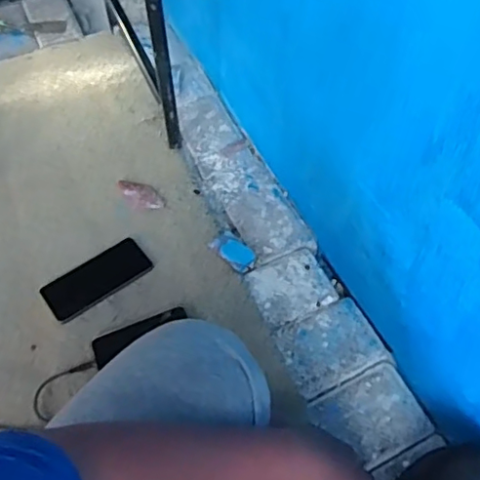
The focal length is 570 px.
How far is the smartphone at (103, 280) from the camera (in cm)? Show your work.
Edges: (48, 308), (144, 251)
Physical size across the view ≈ 17.4 cm
Size in pixels = √((144 − 48)² + (308 − 251)²) = 112 px
Depth = focal length × physical size / size in pixels = 570 × 17.4 / 112 = 88.6 cm
